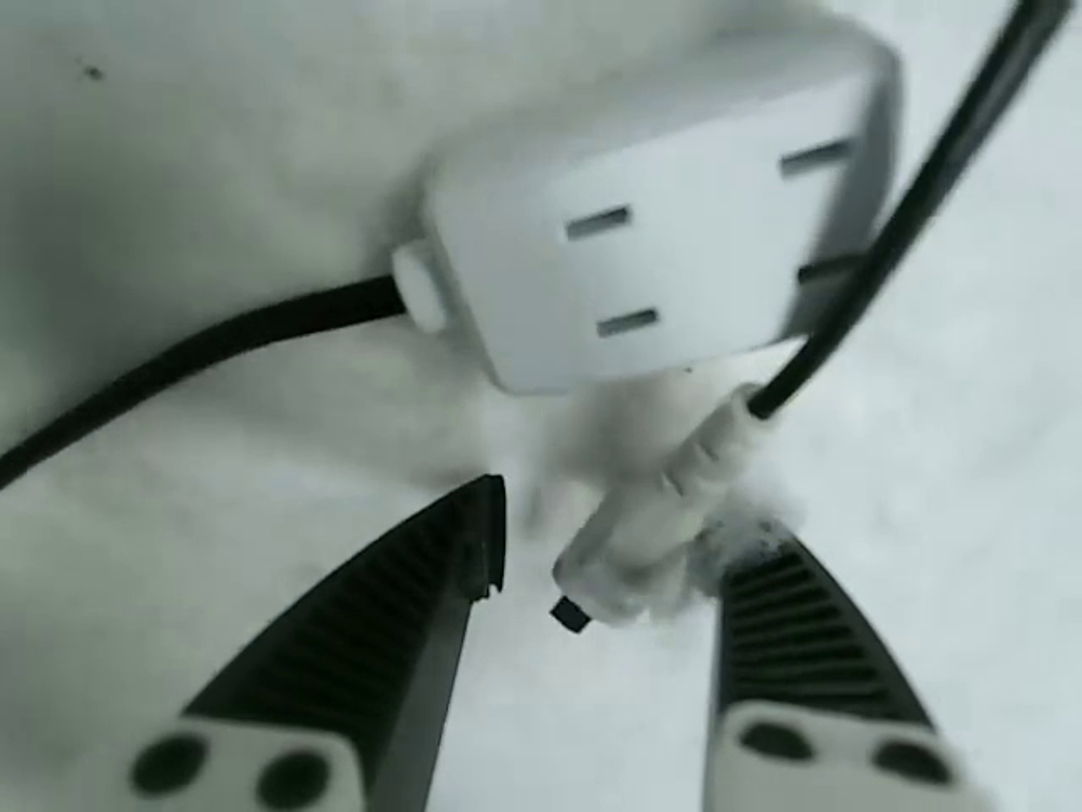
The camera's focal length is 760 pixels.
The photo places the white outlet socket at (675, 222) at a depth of 0.08 m.
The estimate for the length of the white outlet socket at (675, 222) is 0.06 m.
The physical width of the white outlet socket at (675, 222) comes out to 0.03 m.
